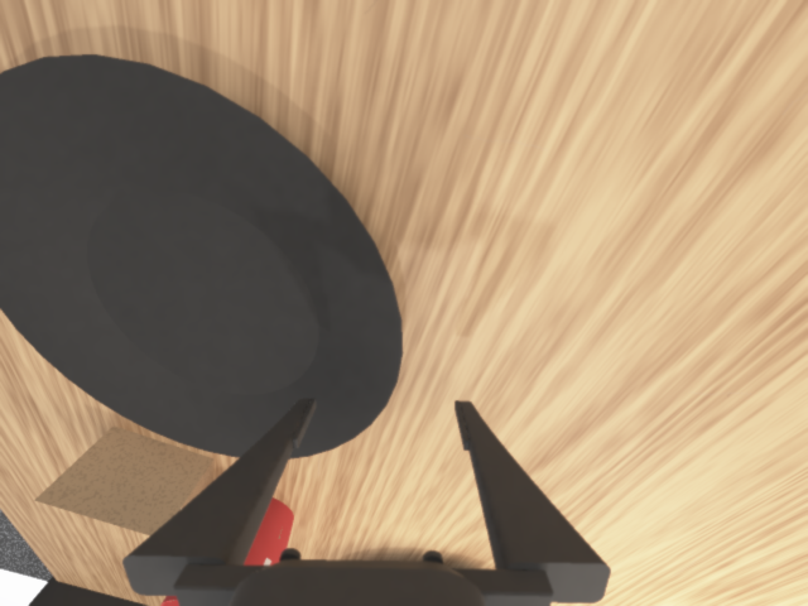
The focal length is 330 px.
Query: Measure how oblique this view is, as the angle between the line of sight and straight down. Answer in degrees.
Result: Around 32 degrees
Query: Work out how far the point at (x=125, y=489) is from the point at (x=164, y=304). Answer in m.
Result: Around 0.165 m
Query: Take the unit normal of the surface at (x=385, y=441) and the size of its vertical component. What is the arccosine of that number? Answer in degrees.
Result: Around 0 degrees
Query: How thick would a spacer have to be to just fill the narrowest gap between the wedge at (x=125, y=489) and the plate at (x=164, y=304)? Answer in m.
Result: Around 0.046 m
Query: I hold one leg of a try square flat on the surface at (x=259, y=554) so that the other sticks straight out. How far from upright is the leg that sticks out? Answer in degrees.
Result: Around 85 degrees
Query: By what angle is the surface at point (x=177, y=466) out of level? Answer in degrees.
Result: Around 90 degrees
